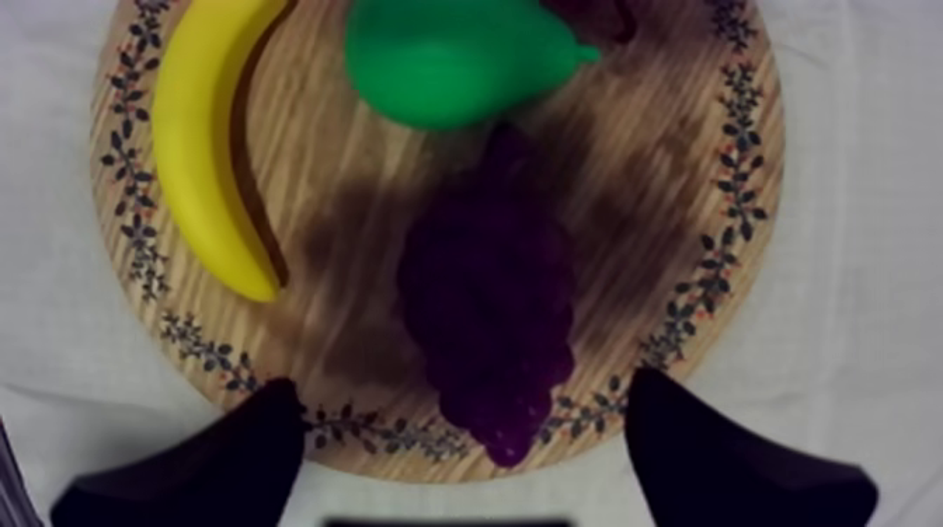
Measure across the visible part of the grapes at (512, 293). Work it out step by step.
Physical span ≈ 6.3 cm
Edge pixels: (410, 336), (571, 269)
Span in pixels = sqrt((571 - 410)^2 + (336 - 269)^2) = 174 px
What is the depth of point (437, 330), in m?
0.188
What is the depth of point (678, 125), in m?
0.211
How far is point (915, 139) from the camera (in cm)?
21.9
